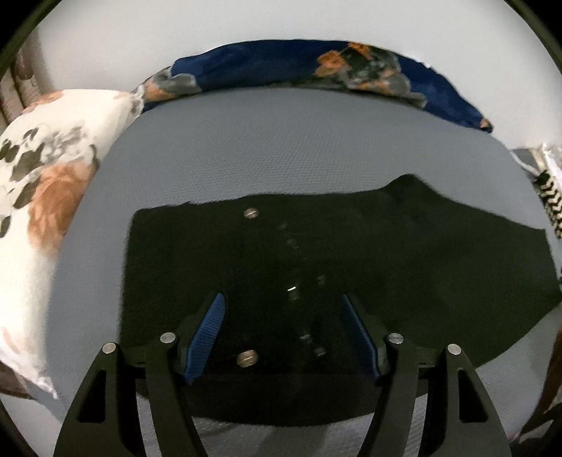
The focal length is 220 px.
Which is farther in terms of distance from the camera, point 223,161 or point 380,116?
point 380,116

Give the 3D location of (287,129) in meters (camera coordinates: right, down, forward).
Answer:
(0.007, -0.172, 0.315)

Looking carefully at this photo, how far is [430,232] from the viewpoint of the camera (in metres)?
0.202

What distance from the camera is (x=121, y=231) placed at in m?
0.225

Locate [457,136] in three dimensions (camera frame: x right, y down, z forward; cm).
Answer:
(43.5, -25.4, 36.8)

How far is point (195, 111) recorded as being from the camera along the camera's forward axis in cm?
34.9

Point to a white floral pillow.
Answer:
(38, 196)

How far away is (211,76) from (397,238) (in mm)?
466

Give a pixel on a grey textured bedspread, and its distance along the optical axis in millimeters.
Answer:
(299, 148), 293 millimeters

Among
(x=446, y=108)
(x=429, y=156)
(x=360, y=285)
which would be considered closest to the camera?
(x=360, y=285)

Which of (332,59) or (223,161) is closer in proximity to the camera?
(223,161)

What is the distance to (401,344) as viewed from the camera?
2.64 inches

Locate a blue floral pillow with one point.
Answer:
(316,66)

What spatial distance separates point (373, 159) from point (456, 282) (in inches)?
8.16

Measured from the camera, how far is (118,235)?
222 millimetres

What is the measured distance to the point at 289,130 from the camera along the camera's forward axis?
31.4cm

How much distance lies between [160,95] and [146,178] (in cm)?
27.8

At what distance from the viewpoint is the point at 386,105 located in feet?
1.266

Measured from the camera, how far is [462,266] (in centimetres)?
18.4

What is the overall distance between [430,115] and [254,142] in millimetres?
469
